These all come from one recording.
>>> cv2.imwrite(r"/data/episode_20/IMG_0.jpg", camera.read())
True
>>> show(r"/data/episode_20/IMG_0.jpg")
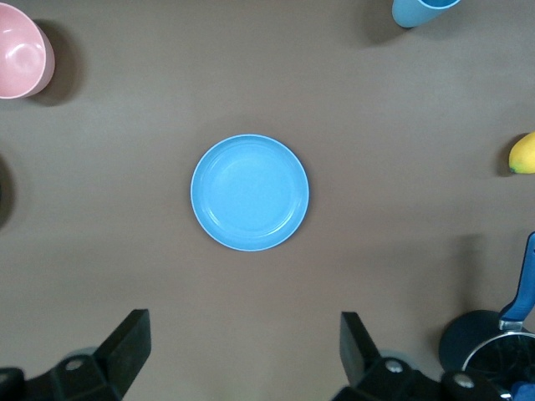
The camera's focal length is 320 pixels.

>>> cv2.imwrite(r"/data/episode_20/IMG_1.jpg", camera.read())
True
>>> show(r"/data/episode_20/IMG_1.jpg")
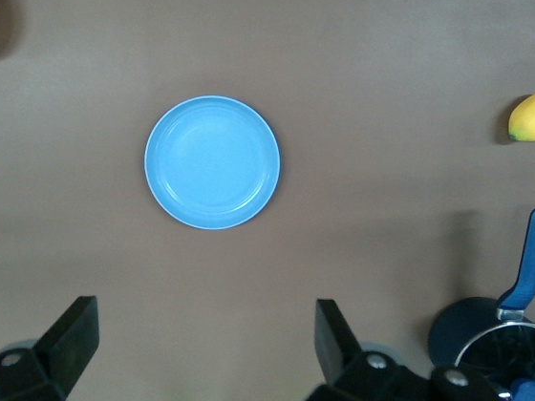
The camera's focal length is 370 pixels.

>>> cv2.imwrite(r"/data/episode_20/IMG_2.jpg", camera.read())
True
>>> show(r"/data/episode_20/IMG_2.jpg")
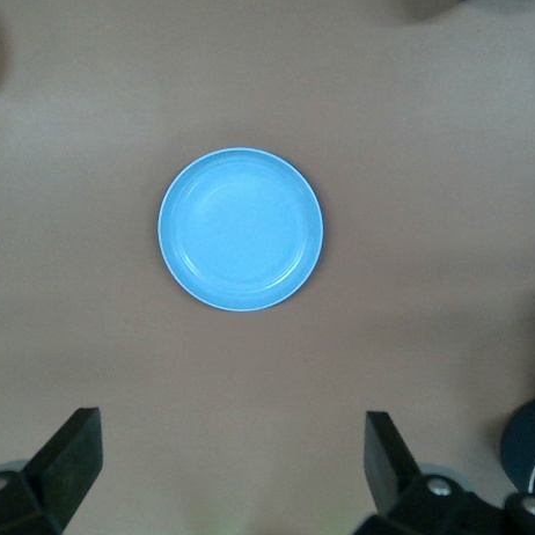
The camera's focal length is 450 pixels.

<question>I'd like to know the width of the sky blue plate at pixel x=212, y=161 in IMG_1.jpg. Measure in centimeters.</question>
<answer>Around 20.3 cm</answer>
